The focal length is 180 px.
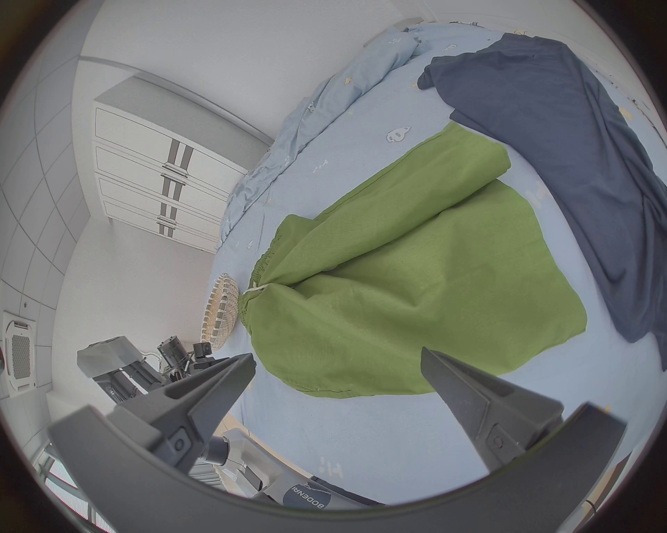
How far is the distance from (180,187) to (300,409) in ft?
6.070

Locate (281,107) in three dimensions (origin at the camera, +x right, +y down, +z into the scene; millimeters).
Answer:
(-432, -1352, 1178)

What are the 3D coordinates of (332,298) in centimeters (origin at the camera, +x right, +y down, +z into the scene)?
(0.0, 3.5, 19.6)

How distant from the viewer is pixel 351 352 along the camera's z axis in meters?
0.217

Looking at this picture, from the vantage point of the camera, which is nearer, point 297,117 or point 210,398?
point 210,398

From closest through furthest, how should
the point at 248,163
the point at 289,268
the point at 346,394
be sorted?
1. the point at 346,394
2. the point at 289,268
3. the point at 248,163

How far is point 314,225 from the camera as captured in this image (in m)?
0.311

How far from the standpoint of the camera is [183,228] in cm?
168.1

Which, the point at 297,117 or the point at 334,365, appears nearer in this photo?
the point at 334,365

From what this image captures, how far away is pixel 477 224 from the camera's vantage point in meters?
0.138

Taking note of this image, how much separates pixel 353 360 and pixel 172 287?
116.52 inches

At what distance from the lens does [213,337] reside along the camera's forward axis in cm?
44.5

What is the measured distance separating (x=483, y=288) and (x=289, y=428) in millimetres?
376

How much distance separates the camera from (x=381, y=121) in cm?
32.9

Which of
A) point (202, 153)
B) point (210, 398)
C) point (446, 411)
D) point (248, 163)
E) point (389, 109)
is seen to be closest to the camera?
point (210, 398)

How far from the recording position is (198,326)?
8.121ft

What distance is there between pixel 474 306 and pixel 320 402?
0.812 feet

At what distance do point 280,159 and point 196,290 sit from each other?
2.595 m

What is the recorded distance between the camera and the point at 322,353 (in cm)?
24.3

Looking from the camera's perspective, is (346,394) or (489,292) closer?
(489,292)

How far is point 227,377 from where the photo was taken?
6.2 centimetres

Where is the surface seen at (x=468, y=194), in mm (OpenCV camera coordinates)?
(140, -74, 149)

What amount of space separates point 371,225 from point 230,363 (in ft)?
0.592
